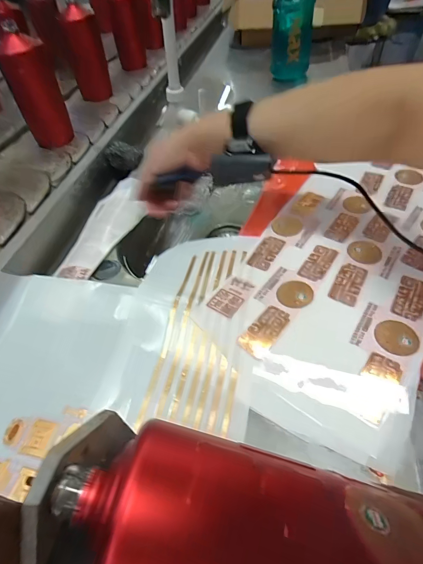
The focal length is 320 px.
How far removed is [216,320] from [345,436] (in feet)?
0.51

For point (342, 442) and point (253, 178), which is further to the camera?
point (253, 178)

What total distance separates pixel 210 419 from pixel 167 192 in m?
0.30

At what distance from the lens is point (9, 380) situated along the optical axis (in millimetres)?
338

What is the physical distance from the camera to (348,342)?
323 mm

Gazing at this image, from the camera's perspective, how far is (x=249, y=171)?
1.216 feet

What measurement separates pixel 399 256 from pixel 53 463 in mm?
399

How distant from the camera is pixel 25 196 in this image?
517mm

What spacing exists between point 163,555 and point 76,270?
13.97 inches

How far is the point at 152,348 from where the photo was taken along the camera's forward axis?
347mm

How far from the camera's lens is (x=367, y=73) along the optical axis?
293mm

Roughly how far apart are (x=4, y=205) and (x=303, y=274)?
18.64 inches

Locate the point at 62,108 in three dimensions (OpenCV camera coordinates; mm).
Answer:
(-286, -333, 604)

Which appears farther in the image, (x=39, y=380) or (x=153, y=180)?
(x=153, y=180)

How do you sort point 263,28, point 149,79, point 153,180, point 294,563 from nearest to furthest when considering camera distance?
point 294,563
point 153,180
point 149,79
point 263,28

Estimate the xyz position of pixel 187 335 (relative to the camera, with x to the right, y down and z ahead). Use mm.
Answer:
(-26, 57, 345)

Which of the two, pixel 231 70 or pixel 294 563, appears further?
pixel 231 70

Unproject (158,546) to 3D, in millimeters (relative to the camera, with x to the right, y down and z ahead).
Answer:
(-23, 113, 139)

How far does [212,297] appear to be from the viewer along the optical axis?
0.37 metres

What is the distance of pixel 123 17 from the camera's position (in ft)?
2.75

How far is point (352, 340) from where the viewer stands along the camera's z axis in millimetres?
324

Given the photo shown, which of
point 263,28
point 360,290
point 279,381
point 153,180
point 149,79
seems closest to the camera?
point 279,381

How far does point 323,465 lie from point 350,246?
0.25 m
